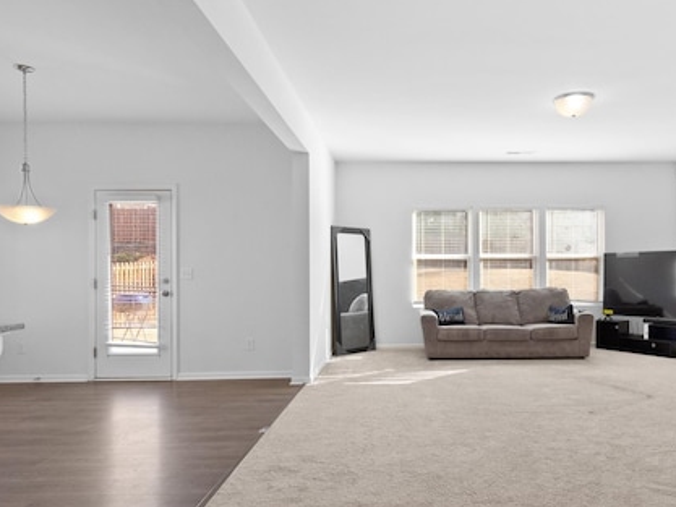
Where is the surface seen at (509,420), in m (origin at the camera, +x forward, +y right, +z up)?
(4.09, 1.25, -1.22)

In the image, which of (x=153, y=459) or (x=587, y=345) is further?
(x=587, y=345)

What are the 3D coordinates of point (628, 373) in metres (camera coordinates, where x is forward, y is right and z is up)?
(5.81, 3.05, -1.26)

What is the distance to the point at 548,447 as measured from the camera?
3.40 meters

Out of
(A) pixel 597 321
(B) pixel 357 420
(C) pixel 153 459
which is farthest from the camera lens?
(A) pixel 597 321

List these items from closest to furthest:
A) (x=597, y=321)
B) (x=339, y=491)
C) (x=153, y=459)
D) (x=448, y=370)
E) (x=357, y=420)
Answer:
(x=339, y=491) → (x=153, y=459) → (x=357, y=420) → (x=448, y=370) → (x=597, y=321)

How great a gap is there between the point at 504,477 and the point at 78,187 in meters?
5.49

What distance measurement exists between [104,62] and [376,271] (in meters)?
4.70

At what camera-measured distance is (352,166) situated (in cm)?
847

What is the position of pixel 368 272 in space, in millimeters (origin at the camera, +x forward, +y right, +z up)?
(8168, 446, -279)

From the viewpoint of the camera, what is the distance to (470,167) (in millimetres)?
8324

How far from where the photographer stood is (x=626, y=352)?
7.30 meters

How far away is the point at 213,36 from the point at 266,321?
385 centimetres

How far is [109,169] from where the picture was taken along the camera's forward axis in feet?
21.8

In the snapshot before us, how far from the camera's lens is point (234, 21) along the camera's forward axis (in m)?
3.34

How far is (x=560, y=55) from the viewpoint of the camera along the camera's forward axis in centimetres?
419

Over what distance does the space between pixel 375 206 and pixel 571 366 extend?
11.6 feet

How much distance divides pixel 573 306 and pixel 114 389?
5680 mm

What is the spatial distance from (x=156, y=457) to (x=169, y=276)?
311 centimetres

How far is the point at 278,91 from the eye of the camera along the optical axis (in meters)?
4.48

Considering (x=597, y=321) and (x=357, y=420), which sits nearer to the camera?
(x=357, y=420)

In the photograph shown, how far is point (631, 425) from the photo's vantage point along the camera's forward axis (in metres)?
3.84

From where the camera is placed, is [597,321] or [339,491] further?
[597,321]
